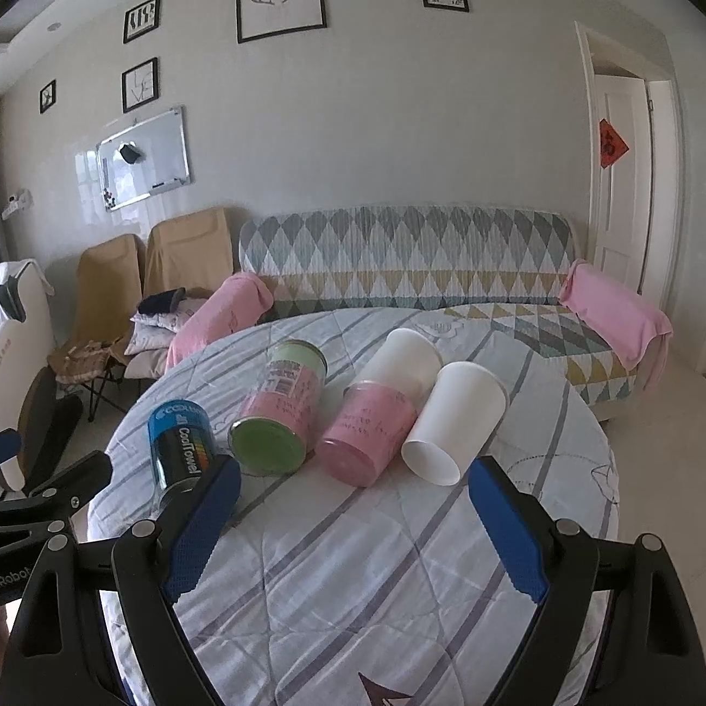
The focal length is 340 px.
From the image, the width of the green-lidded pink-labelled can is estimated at 6.1 cm.
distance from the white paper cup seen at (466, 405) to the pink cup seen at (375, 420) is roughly 7.1 cm
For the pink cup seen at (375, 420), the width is 5.4 cm.
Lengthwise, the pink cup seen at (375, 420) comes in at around 8.6 cm.
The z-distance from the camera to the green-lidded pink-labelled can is 25.0 cm.
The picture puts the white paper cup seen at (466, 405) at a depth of 24.8 cm.
